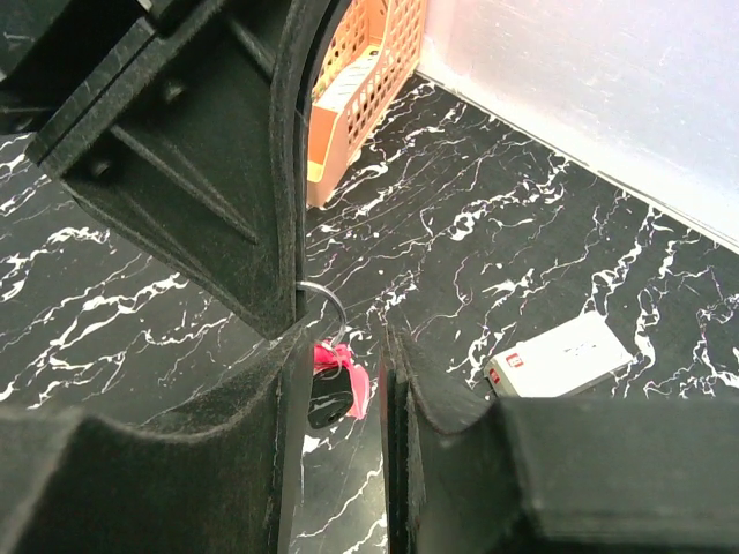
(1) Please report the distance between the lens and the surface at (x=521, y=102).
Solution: 597mm.
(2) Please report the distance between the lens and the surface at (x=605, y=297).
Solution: 463mm.
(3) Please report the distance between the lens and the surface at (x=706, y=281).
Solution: 473mm.
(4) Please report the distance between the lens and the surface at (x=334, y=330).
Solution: 441mm.
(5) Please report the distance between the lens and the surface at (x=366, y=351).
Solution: 429mm.
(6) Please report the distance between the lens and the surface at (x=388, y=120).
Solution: 601mm.
